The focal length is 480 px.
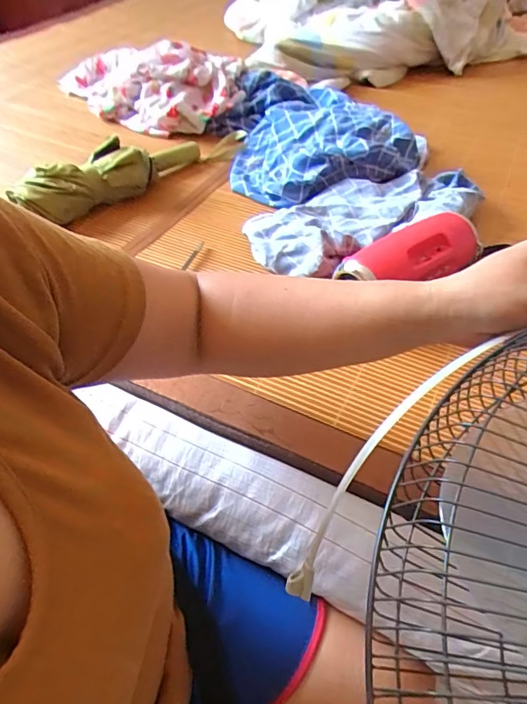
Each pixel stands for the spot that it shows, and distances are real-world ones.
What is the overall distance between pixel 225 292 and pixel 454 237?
0.330 meters

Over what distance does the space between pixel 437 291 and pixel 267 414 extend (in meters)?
0.219

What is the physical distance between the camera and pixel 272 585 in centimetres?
49.9

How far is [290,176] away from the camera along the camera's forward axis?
76.2 centimetres

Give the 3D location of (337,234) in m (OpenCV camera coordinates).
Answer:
(0.100, -0.158, 0.647)

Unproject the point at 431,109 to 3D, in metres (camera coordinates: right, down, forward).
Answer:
(0.358, -0.517, 1.022)

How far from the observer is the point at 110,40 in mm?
1368

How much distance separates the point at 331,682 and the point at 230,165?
759 mm

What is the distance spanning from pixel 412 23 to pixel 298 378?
40.75 inches

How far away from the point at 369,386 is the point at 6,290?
328 millimetres

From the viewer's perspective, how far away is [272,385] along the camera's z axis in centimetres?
50.0

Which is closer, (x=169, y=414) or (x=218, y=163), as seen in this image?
(x=169, y=414)

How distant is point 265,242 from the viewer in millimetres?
645

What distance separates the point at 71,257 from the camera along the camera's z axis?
0.284 metres

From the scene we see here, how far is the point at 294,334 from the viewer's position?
372mm

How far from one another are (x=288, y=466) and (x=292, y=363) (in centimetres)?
12.6

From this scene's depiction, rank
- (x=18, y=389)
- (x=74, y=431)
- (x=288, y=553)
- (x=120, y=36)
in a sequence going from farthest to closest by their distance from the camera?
(x=120, y=36) → (x=288, y=553) → (x=74, y=431) → (x=18, y=389)

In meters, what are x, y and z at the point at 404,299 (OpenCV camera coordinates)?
(0.100, -0.037, 0.340)

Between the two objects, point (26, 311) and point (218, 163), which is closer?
point (26, 311)

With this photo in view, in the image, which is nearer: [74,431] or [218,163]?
[74,431]

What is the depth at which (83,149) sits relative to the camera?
88.7 centimetres

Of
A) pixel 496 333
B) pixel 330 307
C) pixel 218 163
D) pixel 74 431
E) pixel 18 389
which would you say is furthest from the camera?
pixel 218 163

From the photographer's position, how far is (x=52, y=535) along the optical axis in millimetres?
237
